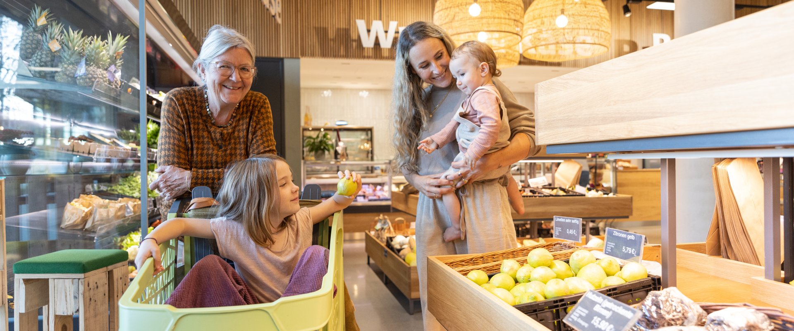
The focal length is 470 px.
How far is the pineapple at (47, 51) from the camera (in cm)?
222.3
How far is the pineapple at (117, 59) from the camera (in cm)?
292.4
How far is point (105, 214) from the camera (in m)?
2.814
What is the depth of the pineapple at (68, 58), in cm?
241.2
